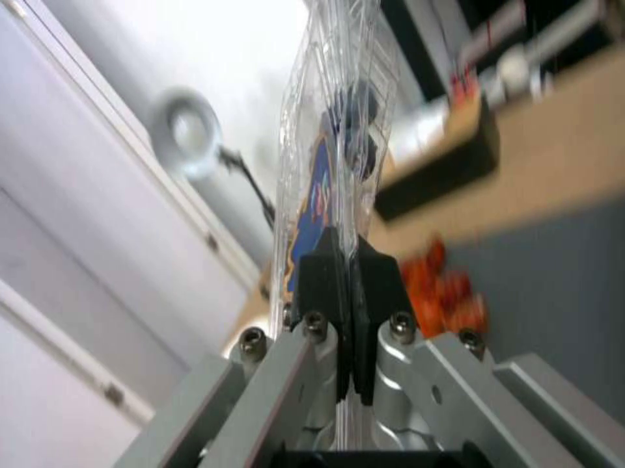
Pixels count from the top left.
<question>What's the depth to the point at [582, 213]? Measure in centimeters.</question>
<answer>around 36.4 centimeters</answer>
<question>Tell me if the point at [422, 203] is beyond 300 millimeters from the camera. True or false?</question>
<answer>true</answer>
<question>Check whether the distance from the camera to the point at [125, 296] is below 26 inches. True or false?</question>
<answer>false</answer>
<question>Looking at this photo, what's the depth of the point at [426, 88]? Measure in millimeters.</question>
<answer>around 781 millimeters</answer>
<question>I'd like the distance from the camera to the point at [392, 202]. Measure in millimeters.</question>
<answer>around 608 millimeters</answer>
